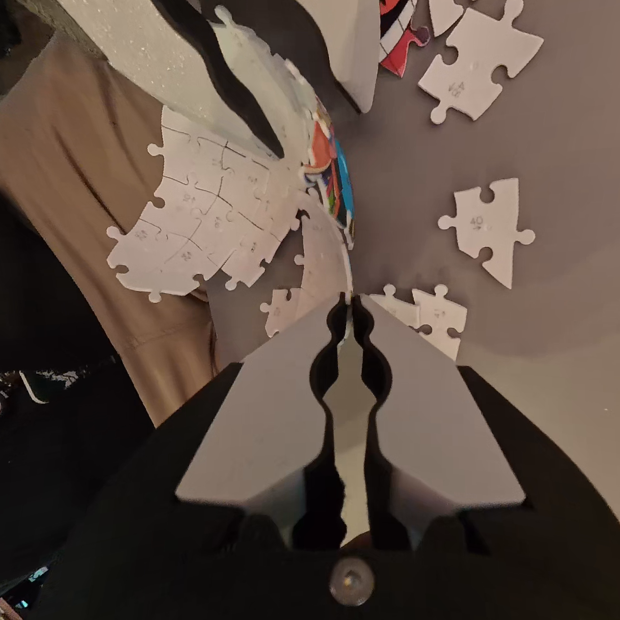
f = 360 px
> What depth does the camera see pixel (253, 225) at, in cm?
That's 19.8 cm.
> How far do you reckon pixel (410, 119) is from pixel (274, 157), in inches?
The distance is about 2.2 in.
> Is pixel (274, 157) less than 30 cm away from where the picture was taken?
Yes
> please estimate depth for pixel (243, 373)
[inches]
Roughly 3.7 in.
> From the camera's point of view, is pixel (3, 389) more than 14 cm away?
Yes
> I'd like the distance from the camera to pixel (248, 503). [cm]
Looks like 6.2 cm.
